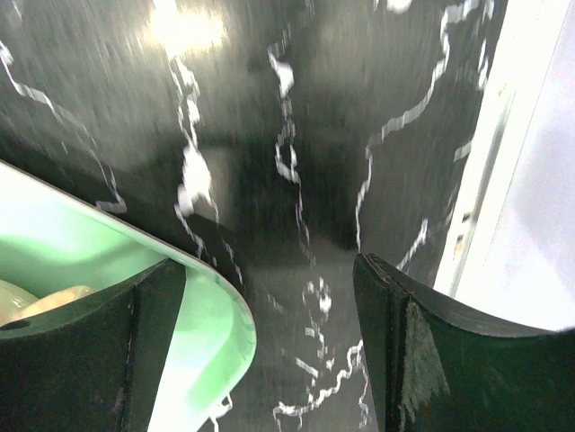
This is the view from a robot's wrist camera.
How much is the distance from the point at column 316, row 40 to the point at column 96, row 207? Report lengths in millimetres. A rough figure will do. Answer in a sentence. The straight-line distance between the point at column 316, row 40 and the point at column 96, row 207 is 105 mm.
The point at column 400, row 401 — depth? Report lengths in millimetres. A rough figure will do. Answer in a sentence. The distance between the lens and the point at column 400, row 401 is 94 mm.
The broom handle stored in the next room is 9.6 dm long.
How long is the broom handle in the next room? 9.6 dm
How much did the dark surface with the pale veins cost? Can't tell from the photo
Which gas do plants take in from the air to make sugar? Carbon dioxide
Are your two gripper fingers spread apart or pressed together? They are spread apart.
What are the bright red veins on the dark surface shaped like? The veins are whitish, not red; they're jagged lines
